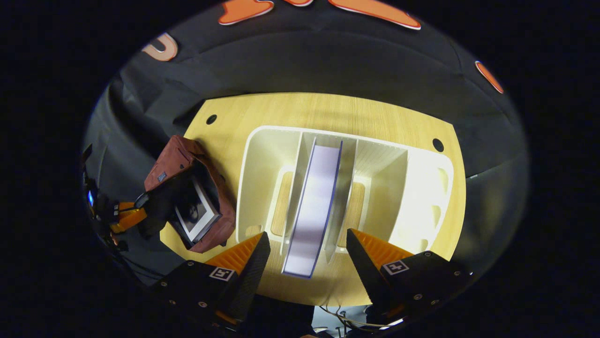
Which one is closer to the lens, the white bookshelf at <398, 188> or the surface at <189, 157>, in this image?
Between the white bookshelf at <398, 188> and the surface at <189, 157>, the one that comes first in depth is the white bookshelf at <398, 188>.
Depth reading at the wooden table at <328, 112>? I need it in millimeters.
The distance from the camera to the wooden table at <328, 112> comes out to 427 mm.
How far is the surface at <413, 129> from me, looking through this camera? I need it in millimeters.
The camera sees the surface at <413, 129> at a depth of 368 mm.
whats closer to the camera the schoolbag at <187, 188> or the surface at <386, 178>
Comparing the schoolbag at <187, 188> and the surface at <386, 178>, the smaller distance from the camera belongs to the surface at <386, 178>.
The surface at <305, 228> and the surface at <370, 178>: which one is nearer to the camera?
Looking at the surface at <305, 228> and the surface at <370, 178>, what sits nearer the lens is the surface at <305, 228>.
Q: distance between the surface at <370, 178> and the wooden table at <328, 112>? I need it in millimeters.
The surface at <370, 178> and the wooden table at <328, 112> sit about 256 mm from each other.
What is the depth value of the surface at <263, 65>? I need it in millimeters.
The surface at <263, 65> lies at roughly 303 mm from the camera.
